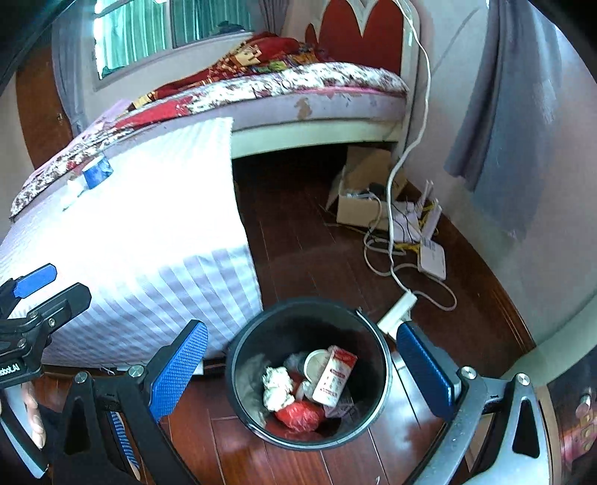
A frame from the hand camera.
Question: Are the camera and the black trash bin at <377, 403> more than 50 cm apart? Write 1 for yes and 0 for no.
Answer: 0

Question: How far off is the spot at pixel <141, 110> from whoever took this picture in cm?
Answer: Roughly 53.4 cm.

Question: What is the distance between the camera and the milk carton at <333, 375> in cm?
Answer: 37.3 cm, roughly.

